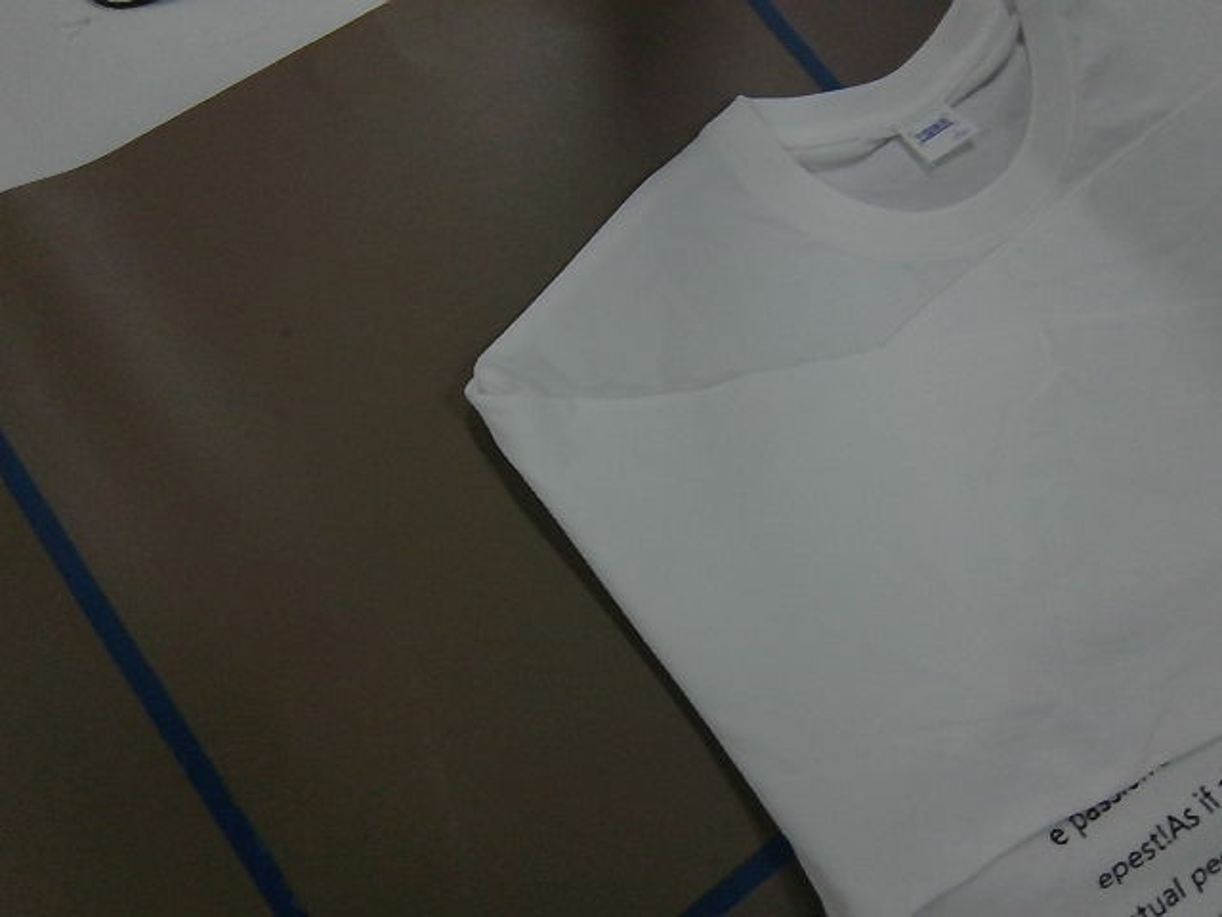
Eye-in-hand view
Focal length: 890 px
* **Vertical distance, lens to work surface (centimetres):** 36.4
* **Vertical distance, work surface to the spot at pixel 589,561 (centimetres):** 0.0
